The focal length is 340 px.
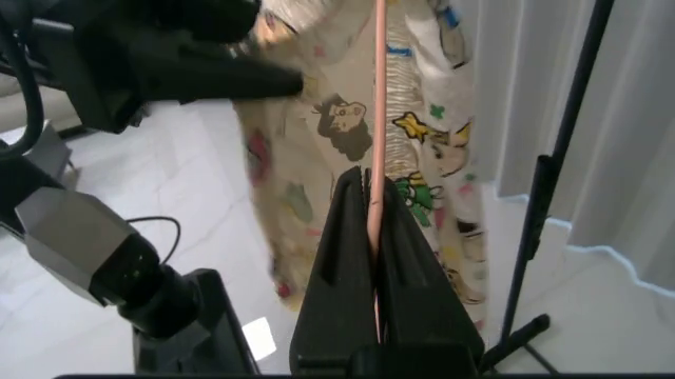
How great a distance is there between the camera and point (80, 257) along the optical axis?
374mm

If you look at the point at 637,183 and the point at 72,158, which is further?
the point at 72,158

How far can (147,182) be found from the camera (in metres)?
2.232

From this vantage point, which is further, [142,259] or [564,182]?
[564,182]

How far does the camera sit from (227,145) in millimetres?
2445

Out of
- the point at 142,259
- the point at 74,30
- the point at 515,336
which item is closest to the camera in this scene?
the point at 74,30

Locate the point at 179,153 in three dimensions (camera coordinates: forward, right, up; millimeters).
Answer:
(2487, -1131, 270)

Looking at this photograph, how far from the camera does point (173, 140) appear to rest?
2667mm

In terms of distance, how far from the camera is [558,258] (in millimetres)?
1286

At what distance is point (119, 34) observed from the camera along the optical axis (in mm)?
189

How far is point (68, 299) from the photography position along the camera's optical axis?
5.160 ft

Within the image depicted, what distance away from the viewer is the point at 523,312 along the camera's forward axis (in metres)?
1.153

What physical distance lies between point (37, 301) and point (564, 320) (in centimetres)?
225.4

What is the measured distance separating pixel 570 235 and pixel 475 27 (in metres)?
0.895

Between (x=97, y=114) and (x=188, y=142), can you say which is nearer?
(x=97, y=114)

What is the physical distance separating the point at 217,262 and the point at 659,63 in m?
1.704

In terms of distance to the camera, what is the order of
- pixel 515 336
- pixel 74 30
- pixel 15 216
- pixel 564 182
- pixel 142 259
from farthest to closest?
pixel 564 182, pixel 515 336, pixel 142 259, pixel 15 216, pixel 74 30

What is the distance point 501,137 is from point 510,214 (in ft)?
1.127

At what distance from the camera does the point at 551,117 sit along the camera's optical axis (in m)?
1.229

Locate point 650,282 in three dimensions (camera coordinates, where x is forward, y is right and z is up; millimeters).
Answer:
(1133, 1083, -318)

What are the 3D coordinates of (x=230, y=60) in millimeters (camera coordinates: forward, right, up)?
(199, -61, 76)

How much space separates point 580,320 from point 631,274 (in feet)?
0.949

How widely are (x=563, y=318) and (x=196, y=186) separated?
6.373 feet
